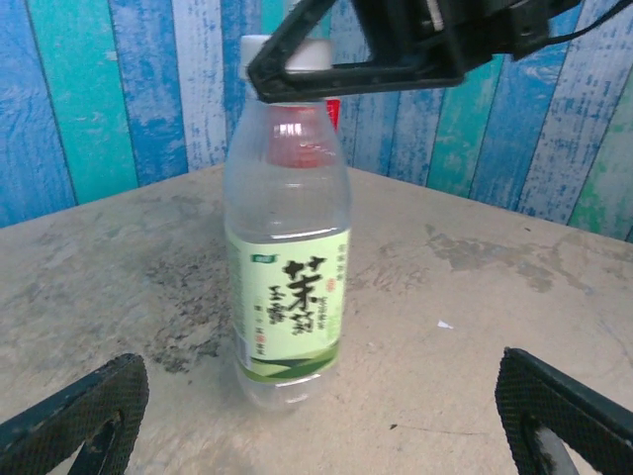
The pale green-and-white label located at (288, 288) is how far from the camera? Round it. 19 centimeters
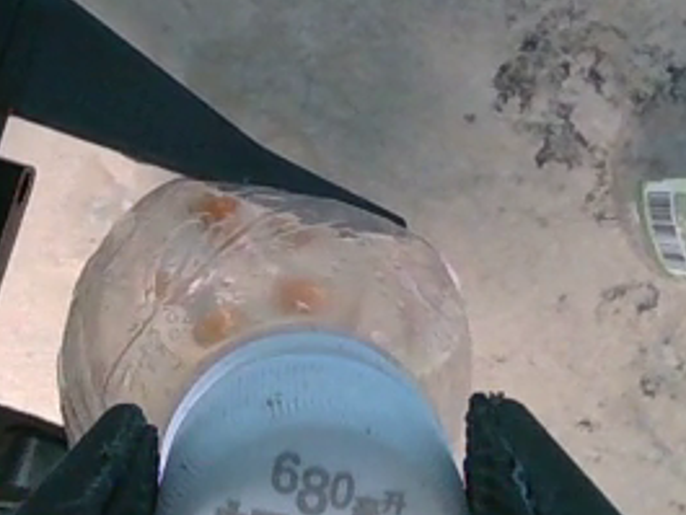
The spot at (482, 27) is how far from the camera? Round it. 36 centimeters
